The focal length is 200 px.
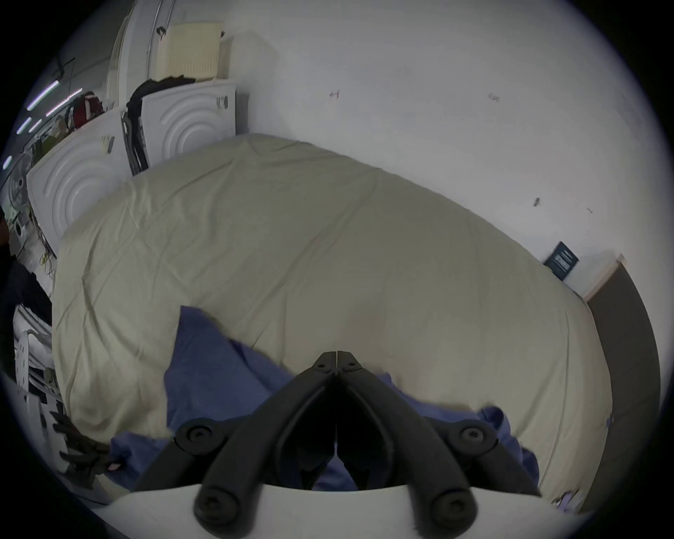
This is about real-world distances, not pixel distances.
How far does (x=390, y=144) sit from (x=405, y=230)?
0.538 m

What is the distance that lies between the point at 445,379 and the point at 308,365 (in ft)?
0.568

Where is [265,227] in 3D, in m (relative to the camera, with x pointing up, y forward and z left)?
(0.075, 0.338, 0.128)

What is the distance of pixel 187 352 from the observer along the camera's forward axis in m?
0.174

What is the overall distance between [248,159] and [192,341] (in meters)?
0.597

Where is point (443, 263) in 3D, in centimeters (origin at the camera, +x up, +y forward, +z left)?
(1.2, 35.6, -20.8)

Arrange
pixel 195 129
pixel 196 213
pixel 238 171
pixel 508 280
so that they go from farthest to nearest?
pixel 195 129 → pixel 238 171 → pixel 508 280 → pixel 196 213

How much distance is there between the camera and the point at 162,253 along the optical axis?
257 millimetres

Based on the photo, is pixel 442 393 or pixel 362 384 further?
pixel 442 393

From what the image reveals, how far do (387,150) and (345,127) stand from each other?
8.73 inches

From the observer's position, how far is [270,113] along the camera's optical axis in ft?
2.843

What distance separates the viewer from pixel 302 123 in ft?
2.725

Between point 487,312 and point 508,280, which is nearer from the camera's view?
point 487,312

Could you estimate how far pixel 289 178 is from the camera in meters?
0.488

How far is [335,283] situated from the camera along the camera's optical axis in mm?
281

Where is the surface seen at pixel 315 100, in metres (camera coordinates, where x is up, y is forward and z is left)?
(0.807, 0.726, 0.105)

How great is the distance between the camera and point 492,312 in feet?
0.960

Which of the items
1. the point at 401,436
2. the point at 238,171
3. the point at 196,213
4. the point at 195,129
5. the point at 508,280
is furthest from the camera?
the point at 195,129

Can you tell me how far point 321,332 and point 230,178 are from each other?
0.472 meters

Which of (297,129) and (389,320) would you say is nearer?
(389,320)

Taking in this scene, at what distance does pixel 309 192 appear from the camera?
447 millimetres

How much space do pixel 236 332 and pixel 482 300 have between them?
404 mm

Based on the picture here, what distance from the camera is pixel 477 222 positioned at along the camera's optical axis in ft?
1.819
